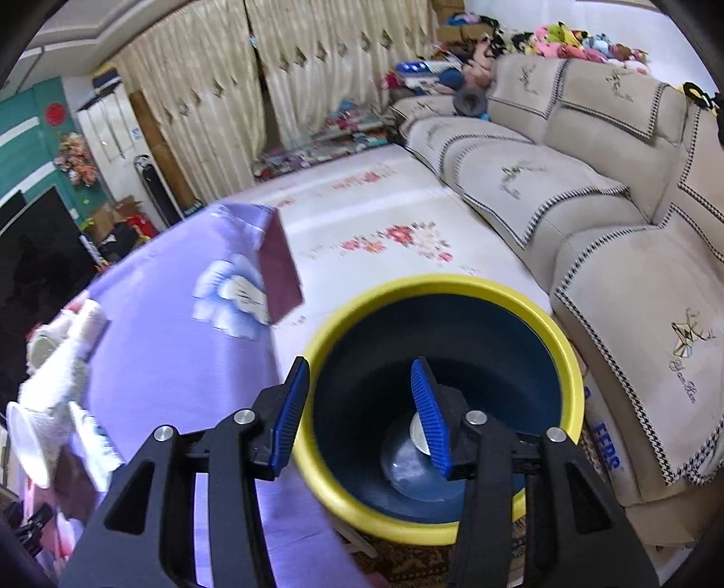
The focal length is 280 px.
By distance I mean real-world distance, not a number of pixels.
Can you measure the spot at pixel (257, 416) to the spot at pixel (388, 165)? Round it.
6 feet.
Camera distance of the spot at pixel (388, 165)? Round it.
6 feet.
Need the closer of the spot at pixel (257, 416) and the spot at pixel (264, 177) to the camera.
The spot at pixel (257, 416).
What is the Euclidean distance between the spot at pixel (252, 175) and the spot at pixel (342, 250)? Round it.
6 feet.
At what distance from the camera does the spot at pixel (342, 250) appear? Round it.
4 feet.
